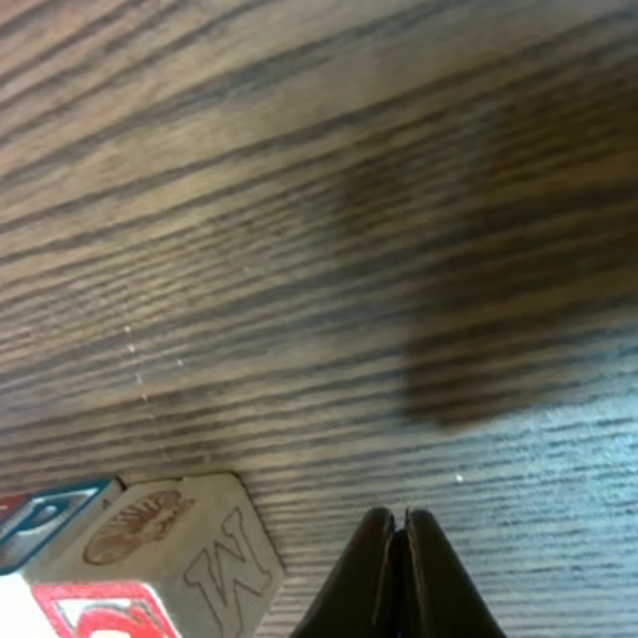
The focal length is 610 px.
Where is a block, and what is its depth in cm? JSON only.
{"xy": [161, 586], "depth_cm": 10.2}
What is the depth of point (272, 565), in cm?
13.2
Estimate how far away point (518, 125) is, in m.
0.09
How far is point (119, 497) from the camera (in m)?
0.13
